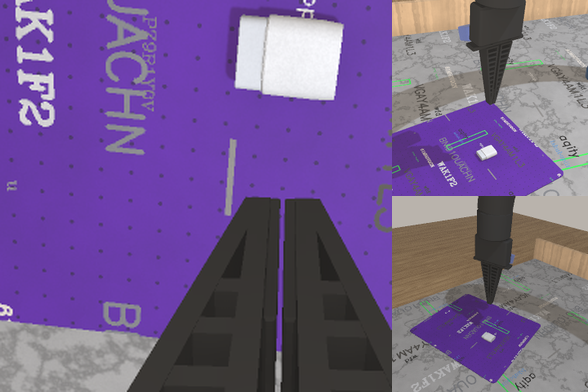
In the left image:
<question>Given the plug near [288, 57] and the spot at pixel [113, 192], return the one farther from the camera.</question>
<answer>The spot at pixel [113, 192]</answer>
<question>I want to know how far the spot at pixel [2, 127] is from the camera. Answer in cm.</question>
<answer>About 25.3 cm</answer>
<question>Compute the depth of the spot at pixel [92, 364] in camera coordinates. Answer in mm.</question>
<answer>About 289 mm</answer>
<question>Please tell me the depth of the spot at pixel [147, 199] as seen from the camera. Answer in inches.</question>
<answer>About 10.0 in</answer>
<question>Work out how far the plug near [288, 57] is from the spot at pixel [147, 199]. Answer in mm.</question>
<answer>About 77 mm</answer>
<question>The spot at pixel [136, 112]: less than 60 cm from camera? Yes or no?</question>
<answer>Yes</answer>
